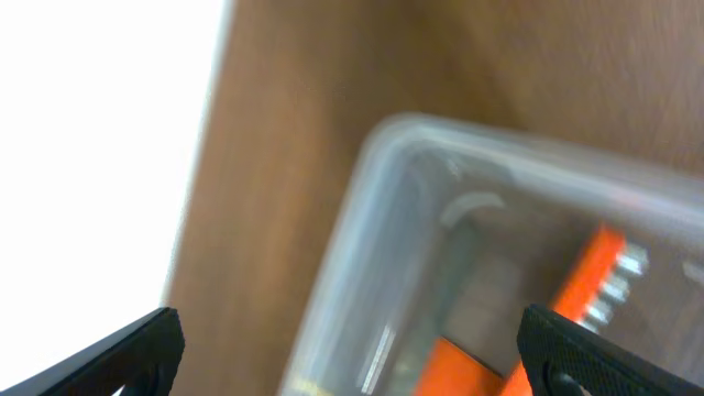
Question: How far is the container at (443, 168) from the end effector fingertips? [inches] Round it.
Answer: The distance from the fingertips to the container is 6 inches.

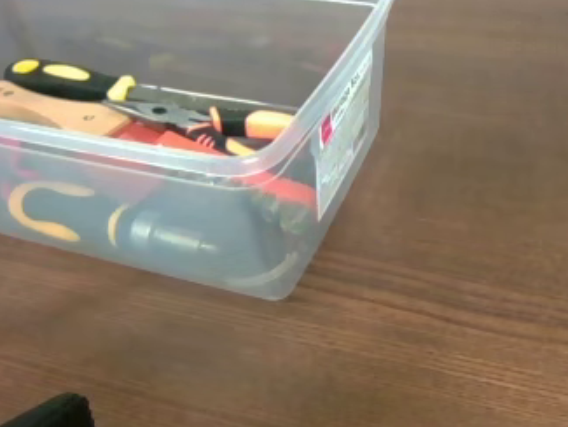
Question: How far is the container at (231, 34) from the end effector fingertips? [inches] Round it.
Answer: The distance from the fingertips to the container is 14 inches.

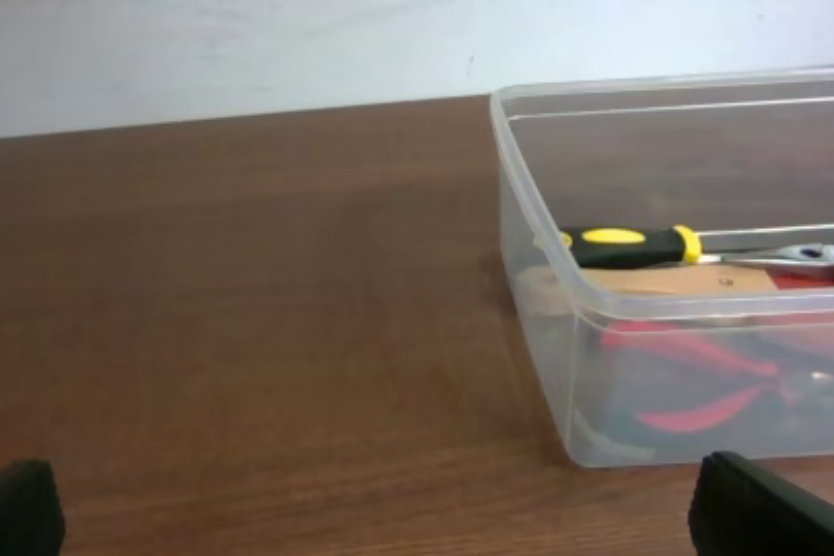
Question: How far is the container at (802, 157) from the end effector fingertips? [inches] Round it.
Answer: The distance from the fingertips to the container is 15 inches.

